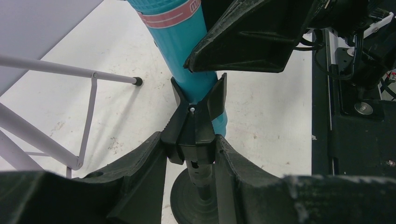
1. my fingertips and the black clip located at (198, 117): how far apart? I need it in inches.
0.8 inches
